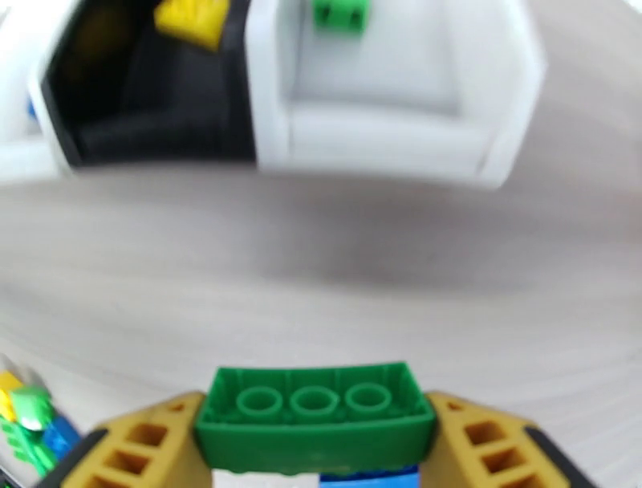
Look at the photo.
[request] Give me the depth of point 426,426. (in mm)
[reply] 71 mm
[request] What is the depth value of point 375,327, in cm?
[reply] 17.3 cm
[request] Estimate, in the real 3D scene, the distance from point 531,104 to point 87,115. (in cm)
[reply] 23.1 cm
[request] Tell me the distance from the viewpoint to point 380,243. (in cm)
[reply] 17.5 cm
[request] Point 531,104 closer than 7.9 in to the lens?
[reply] yes
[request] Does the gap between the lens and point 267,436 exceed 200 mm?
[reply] no
